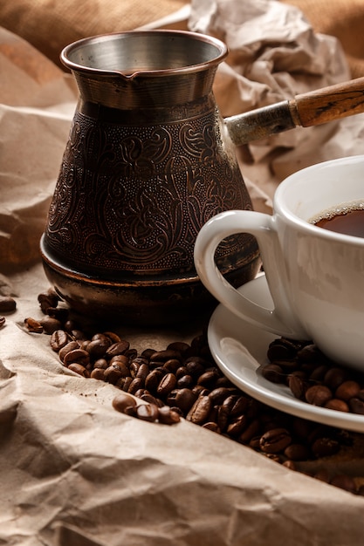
is the roasted brown coffee bean @ column 281, row 349 over 2 centimetres wide
Answer: Nope
is the engraved pot body over 14 centimetres wide
Answer: Nope
is the cup handle @ column 271, row 268 over 1 centimetre wide
Answer: Yep
Let me know the length of the pot rim.
Answer: 6.7 centimetres
